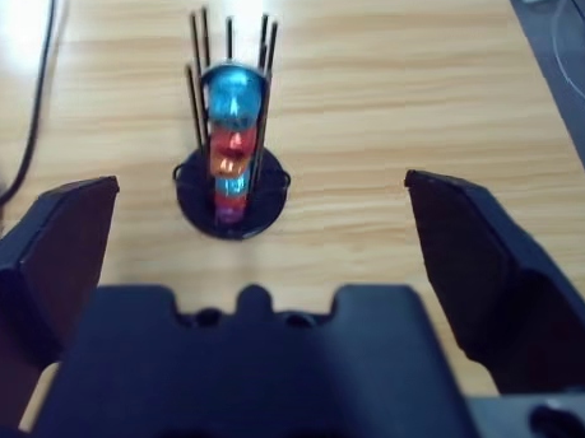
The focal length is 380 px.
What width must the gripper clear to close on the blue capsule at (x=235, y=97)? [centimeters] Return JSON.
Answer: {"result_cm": 2.6}
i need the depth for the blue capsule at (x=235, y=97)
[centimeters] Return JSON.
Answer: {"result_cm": 18.6}
